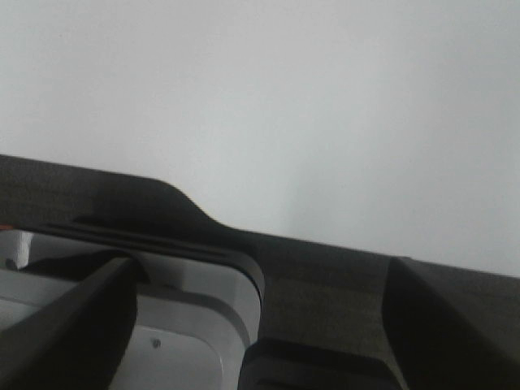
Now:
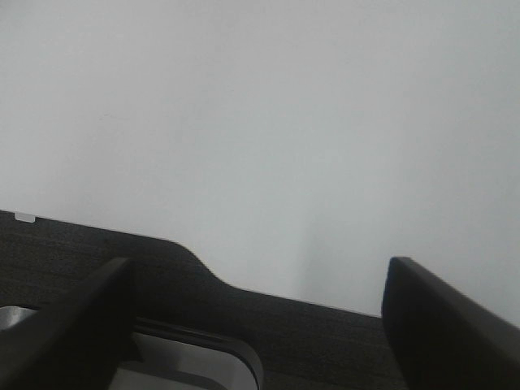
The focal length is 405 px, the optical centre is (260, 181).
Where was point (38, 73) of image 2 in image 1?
out of view
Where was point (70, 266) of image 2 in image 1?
[67, 184]
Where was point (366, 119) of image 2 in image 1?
[375, 32]
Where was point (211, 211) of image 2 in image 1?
[198, 147]
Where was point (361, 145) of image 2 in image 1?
[367, 65]
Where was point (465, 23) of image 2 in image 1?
out of view
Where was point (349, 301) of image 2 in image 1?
[350, 238]
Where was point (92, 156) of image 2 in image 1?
[57, 86]
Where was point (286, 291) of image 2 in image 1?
[283, 230]
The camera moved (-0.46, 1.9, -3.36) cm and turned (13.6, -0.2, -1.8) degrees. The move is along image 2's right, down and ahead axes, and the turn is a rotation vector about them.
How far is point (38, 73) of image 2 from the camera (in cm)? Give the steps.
In image 1: out of view, so can't triangulate
Depth by eye ≈ 35.0 cm
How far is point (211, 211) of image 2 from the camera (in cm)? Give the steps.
In image 1: (198, 147)
Lens distortion: small
With the camera's turn undone = (198, 147) rotated by (-13.6, 0.2, 1.8) degrees = (199, 242)
Disparity in y = 242 - 211 = 31 px
Pixels from centre = 242 - 181 = 61 px
Depth = (focal length · move down - pixels from centre · move ahead) / disparity = (405 · 1.9 - 61 · (-3.36)) / 31 = (769.5 - (-204.96)) / 31 = 974.46 / 31 = 31.4 cm
